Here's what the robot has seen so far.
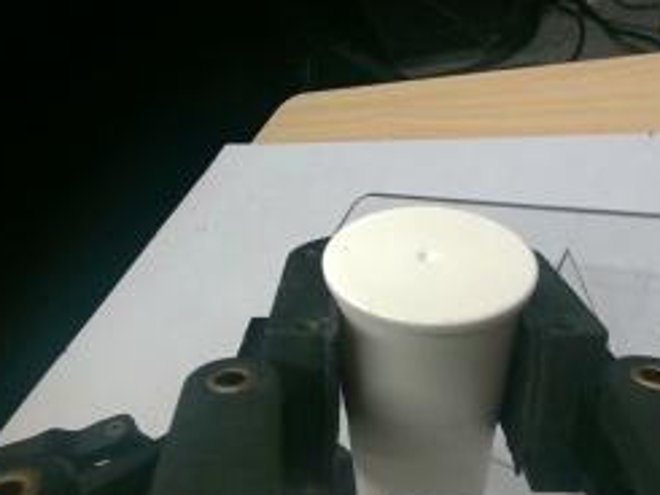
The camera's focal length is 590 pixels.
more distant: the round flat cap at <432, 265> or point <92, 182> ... Point <92, 182>
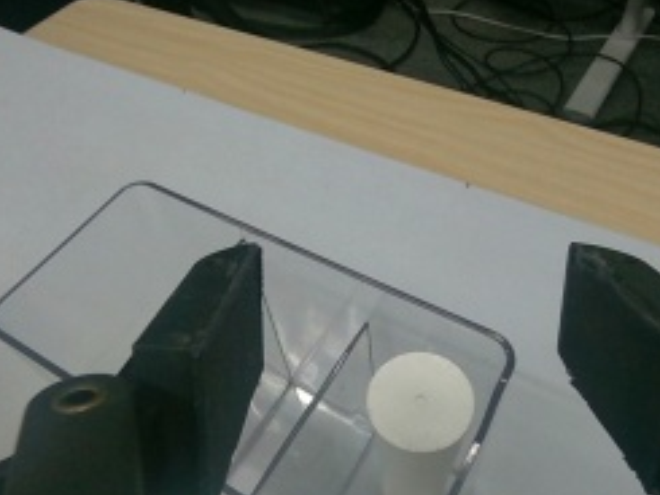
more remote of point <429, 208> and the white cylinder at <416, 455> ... Point <429, 208>
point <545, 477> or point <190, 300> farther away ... Point <545, 477>
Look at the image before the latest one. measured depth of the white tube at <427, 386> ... 7.6 cm
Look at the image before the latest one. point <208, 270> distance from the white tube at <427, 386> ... 40.1 cm
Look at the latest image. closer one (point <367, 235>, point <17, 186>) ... Point <367, 235>
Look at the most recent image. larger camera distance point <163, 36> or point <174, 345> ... Point <163, 36>
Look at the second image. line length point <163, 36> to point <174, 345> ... 45.3 cm
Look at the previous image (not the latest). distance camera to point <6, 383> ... 72.2 cm
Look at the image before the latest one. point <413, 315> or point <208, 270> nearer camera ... Point <413, 315>
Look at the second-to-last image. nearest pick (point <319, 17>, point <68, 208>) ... Point <68, 208>
